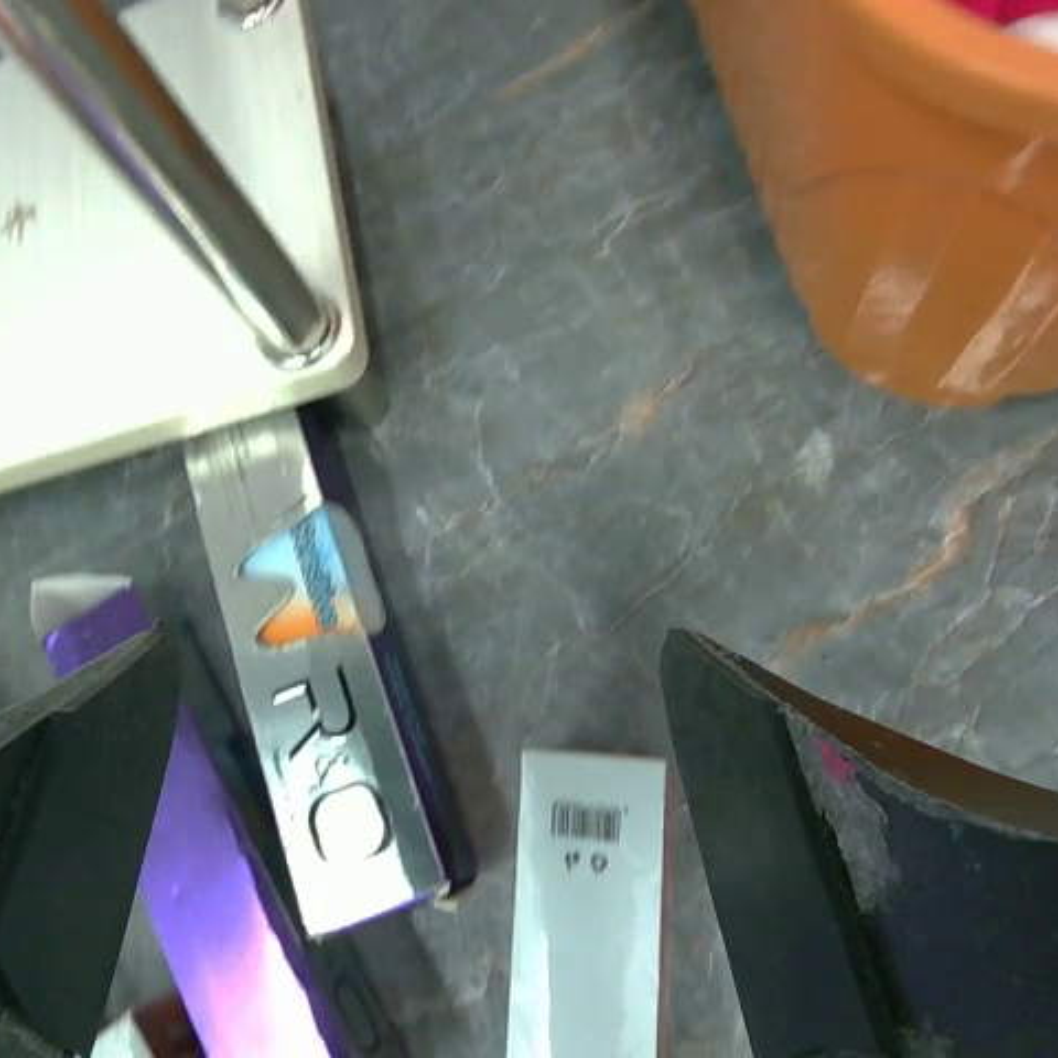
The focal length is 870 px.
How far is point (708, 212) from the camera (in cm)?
34.1
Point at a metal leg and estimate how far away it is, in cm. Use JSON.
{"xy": [73, 45], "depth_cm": 17.4}
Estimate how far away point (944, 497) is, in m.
0.289
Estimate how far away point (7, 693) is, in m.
0.358
